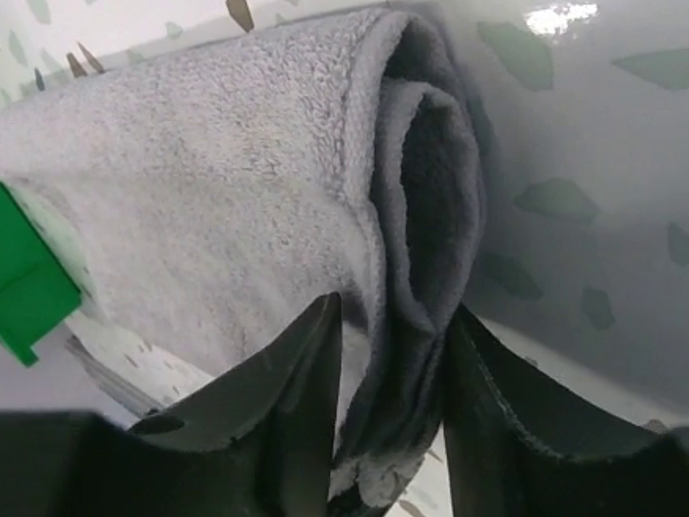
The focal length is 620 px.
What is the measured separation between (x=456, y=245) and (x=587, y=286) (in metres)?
0.027

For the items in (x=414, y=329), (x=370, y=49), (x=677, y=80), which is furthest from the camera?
(x=414, y=329)

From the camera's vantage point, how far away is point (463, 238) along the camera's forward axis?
0.124 m

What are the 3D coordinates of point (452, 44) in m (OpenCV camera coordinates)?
(0.019, -0.038, 0.108)

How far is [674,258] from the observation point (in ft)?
0.336

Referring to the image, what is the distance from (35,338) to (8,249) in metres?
0.069

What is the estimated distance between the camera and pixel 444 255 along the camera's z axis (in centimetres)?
12.8

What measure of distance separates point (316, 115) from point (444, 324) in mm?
50

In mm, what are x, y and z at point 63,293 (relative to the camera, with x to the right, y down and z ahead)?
(-214, 26, 490)

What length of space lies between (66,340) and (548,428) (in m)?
0.741

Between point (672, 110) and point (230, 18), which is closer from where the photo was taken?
point (672, 110)

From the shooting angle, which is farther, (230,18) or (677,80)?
(230,18)

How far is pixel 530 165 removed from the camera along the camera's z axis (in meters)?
0.112

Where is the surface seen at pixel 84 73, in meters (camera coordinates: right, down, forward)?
(-0.094, -0.068, 0.229)

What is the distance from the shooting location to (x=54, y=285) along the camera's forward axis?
0.482 m

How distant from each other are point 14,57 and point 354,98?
224 mm

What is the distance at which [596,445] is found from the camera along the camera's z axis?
6.7 cm

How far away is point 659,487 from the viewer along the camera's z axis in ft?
0.107

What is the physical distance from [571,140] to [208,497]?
0.081 meters

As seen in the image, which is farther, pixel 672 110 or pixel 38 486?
pixel 672 110

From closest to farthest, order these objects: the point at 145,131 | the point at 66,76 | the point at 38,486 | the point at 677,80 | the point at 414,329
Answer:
the point at 38,486
the point at 677,80
the point at 414,329
the point at 145,131
the point at 66,76

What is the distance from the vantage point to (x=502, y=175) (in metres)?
0.118

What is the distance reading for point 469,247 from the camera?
0.408 ft
